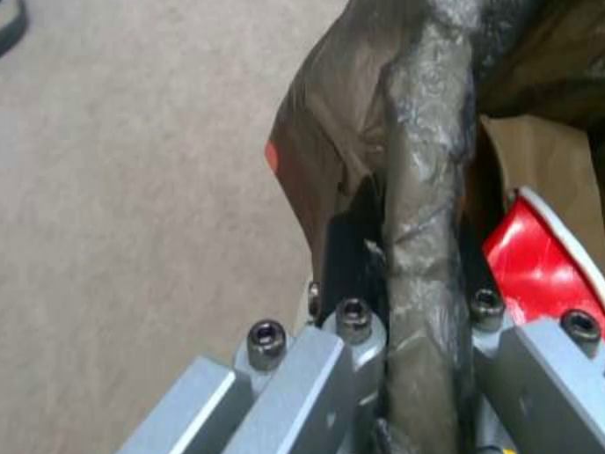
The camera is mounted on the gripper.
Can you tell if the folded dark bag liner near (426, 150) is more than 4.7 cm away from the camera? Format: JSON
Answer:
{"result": true}
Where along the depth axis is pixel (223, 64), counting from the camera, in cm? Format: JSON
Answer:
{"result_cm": 72.2}
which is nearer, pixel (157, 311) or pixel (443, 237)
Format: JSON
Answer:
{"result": "pixel (443, 237)"}
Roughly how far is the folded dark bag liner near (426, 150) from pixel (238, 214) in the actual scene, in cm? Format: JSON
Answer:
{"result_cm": 50.5}
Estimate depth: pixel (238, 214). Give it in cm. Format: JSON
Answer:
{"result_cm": 60.0}
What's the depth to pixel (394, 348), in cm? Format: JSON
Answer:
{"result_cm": 10.0}
